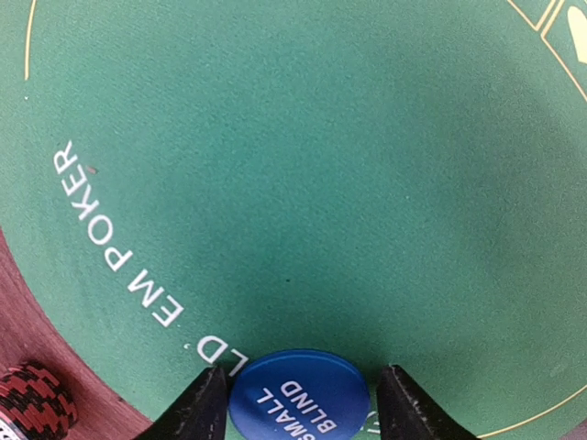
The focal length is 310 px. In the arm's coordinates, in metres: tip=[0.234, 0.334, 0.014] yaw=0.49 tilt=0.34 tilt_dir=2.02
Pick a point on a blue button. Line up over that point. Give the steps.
Blue button: at (296, 394)
Going straight down, the gripper lands at: (303, 384)
Gap right in the image ~ -0.002 m
Gap up in the image ~ -0.002 m
Image right, in the arm's axes = (cos(yaw), sin(yaw)) = (cos(0.49), sin(0.49)) = (0.882, 0.471)
Image up, in the arm's axes = (-sin(yaw), cos(yaw)) = (-0.471, 0.882)
Move = gap right * image right + gap up * image up = -0.002 * (0.882, 0.471) + (-0.002) * (-0.471, 0.882) = (-0.001, -0.003) m
Goal = tip + move = (0.234, 0.334) + (-0.001, -0.003) = (0.233, 0.331) m
Distance to move = sqrt((-0.001)**2 + (-0.003)**2) = 0.003 m
Lined up before moving (within 0.02 m)? 0.003 < 0.02, so yes
